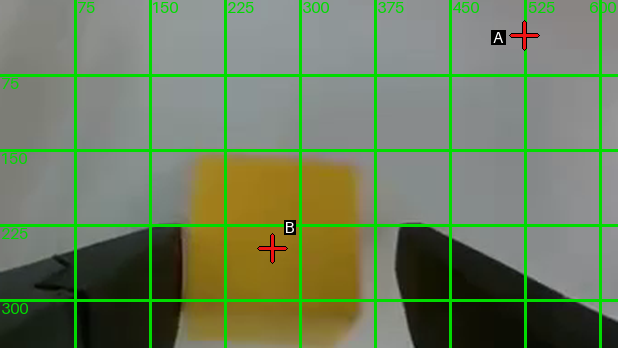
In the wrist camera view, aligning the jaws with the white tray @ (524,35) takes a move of 6.0 centimetres right and 3.3 centimetres up.
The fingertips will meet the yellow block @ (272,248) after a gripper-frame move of 0.4 centimetres left, 0.1 centimetres up and 0.0 centimetres forward.
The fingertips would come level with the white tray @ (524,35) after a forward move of 4.8 centimetres.
